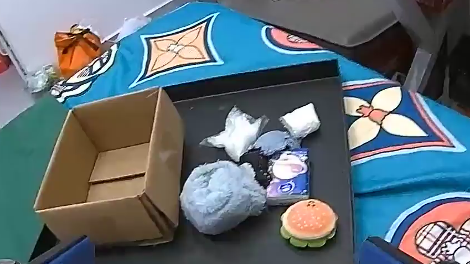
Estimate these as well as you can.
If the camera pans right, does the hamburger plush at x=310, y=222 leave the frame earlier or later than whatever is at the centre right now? later
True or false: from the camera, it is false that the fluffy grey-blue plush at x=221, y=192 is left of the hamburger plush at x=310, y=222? false
